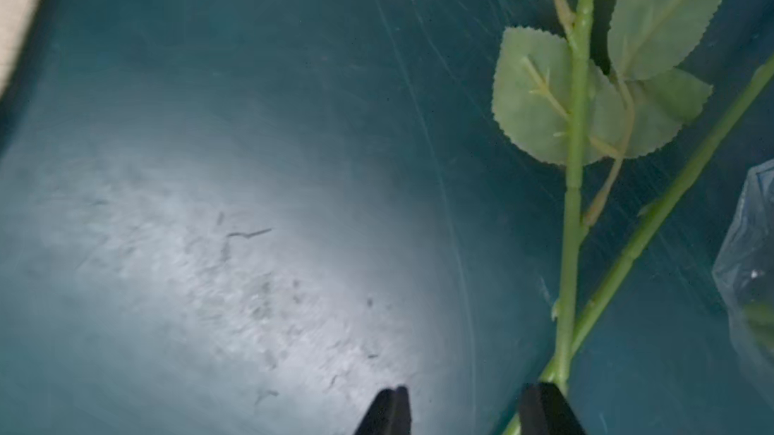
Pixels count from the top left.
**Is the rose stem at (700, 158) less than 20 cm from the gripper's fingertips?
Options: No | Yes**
Yes

